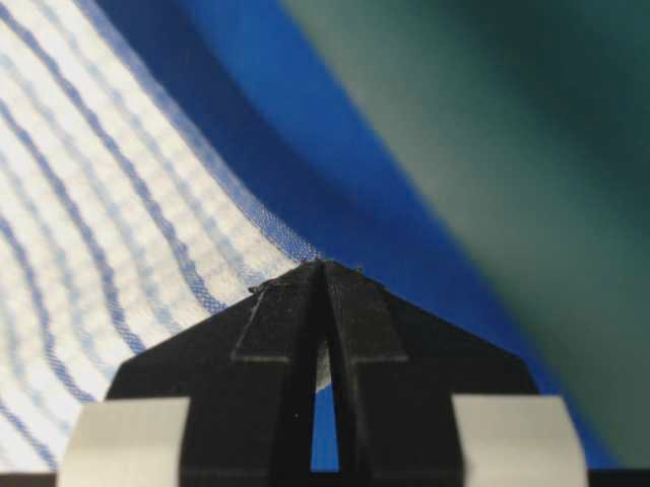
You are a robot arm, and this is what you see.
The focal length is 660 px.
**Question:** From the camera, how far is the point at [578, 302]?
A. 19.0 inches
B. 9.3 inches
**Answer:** B. 9.3 inches

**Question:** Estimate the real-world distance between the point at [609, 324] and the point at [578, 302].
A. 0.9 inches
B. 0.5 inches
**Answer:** B. 0.5 inches

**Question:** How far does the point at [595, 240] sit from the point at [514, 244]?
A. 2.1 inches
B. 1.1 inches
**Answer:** B. 1.1 inches

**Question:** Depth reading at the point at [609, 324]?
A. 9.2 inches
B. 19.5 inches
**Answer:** A. 9.2 inches

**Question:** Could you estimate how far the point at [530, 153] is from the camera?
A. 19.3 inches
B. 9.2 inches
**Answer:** B. 9.2 inches

